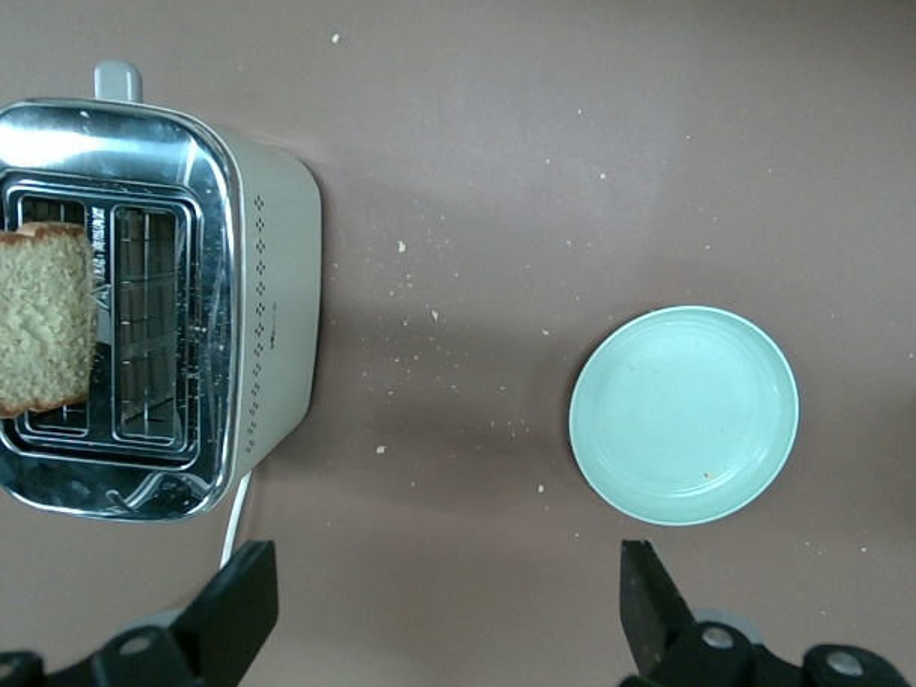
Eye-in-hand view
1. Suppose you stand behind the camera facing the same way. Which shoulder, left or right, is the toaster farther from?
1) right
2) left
1)
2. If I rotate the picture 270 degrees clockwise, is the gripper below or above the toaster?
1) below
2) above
2)
